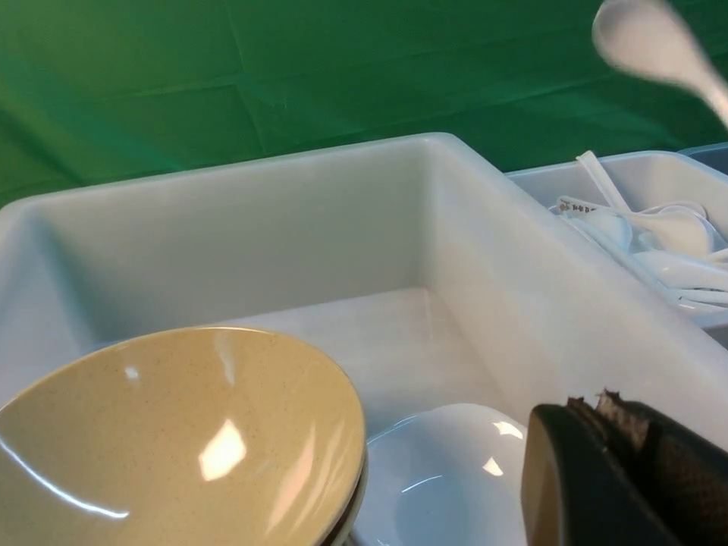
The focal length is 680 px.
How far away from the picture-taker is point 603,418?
0.110 m

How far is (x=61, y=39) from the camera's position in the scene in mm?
599

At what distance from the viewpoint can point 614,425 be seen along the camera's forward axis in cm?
10.7

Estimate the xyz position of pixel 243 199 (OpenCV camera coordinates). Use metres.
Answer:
(-0.110, -0.067, 0.624)

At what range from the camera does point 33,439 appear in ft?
1.266

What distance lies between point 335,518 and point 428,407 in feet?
0.757

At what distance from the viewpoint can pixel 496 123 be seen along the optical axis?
70.0cm

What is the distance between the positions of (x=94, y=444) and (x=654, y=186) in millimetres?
573

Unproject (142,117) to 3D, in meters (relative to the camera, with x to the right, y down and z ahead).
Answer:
(-0.209, -0.147, 0.640)

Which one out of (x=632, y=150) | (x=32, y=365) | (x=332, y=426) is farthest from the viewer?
(x=632, y=150)

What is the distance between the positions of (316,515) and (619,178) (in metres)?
0.512

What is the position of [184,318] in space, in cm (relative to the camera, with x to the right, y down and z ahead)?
(-17.6, 4.5, 66.4)

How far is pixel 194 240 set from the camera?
63.1cm

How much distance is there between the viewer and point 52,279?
1.963 ft

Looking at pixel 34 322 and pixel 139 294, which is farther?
pixel 139 294

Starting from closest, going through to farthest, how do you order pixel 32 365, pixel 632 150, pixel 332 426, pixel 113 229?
pixel 332 426 → pixel 32 365 → pixel 113 229 → pixel 632 150

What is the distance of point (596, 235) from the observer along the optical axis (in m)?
0.579

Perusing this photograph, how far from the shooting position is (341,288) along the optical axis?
2.243ft

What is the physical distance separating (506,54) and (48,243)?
0.461m

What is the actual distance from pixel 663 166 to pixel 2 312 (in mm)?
612

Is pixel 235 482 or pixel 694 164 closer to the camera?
pixel 235 482

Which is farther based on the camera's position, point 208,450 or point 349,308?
point 349,308

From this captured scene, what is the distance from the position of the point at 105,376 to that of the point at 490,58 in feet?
1.519
